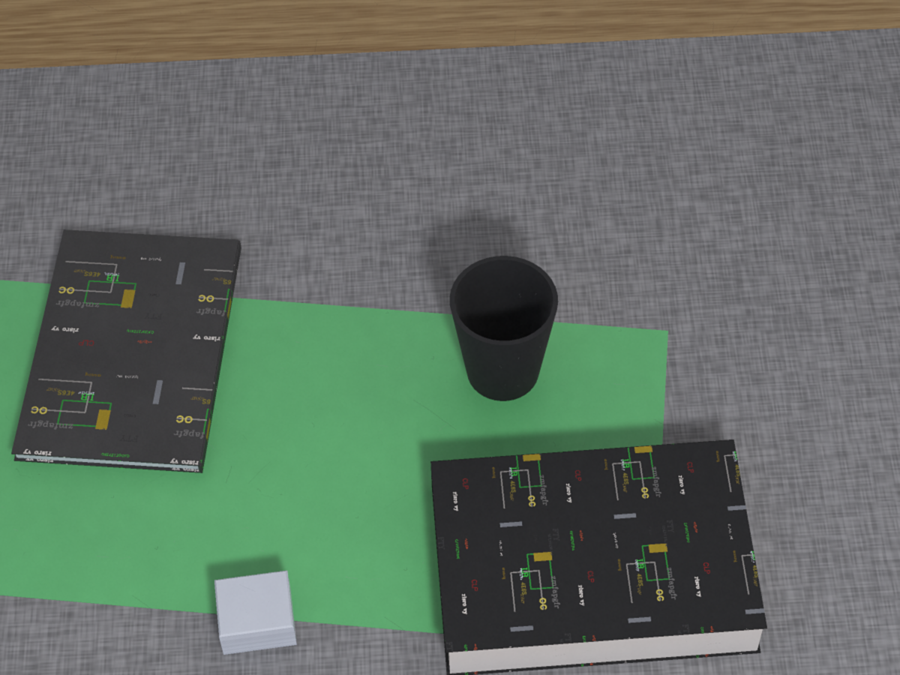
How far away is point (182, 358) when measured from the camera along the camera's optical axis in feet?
4.171

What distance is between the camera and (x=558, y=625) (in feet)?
3.735

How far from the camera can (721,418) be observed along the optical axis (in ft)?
4.109

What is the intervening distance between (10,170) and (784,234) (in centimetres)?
52.3

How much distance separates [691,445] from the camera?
47.34 inches

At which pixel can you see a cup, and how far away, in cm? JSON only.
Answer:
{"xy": [503, 314], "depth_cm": 126.3}

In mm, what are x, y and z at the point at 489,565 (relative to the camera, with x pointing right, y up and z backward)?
(23, -131, -1160)

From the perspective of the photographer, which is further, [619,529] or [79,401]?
[79,401]

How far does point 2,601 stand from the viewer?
46.86 inches

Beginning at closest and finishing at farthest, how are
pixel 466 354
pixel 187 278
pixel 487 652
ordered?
pixel 487 652
pixel 466 354
pixel 187 278

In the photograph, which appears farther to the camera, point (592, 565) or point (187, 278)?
point (187, 278)

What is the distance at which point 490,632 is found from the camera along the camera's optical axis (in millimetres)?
1137

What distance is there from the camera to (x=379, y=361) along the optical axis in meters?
1.279

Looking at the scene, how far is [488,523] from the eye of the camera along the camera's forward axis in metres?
1.176

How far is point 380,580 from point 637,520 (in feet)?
0.511

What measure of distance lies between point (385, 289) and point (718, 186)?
0.778 feet

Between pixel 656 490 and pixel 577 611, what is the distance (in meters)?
0.092

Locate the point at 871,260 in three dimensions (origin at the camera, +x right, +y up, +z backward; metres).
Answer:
(0.276, 0.050, -1.317)
